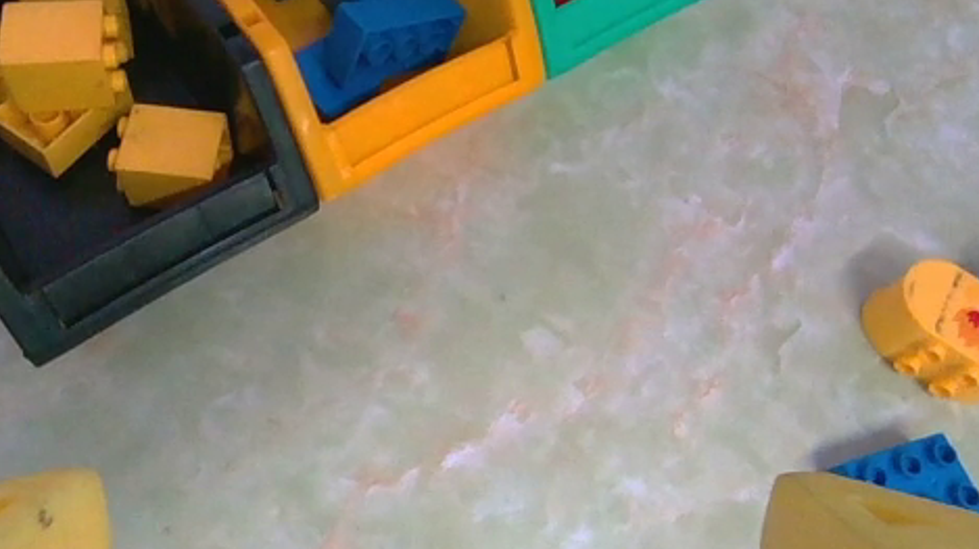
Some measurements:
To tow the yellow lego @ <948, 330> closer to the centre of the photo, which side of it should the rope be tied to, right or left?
Left.
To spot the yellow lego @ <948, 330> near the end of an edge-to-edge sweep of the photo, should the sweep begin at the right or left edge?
Left.
